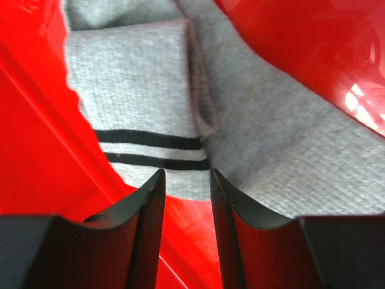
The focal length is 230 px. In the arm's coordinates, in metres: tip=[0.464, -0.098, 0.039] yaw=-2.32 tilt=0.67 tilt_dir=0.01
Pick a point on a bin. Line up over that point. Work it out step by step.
Bin: at (42, 138)
Spot straight below the gripper: (188, 175)
Error right in the image ~ -0.158 m
Error up in the image ~ -0.005 m (as if seen from straight overhead; perspective puts the point's pixel above the landing spot)
Image right, in the arm's axes = (cos(yaw), sin(yaw)) = (cos(-2.32), sin(-2.32)) = (-0.681, -0.732)
Image up, in the arm's axes = (-sin(yaw), cos(yaw)) = (0.732, -0.681)
Move = error right * image right + error up * image up = -0.158 * (-0.681, -0.732) + (-0.005) * (0.732, -0.681) = (0.104, 0.119) m
New position = tip + move = (0.464, -0.098) + (0.104, 0.119) = (0.568, 0.021) m
Distance to move = sqrt(0.104**2 + 0.119**2) = 0.158 m
Already lined up (within 0.02 m)? 0.158 >= 0.02, so no
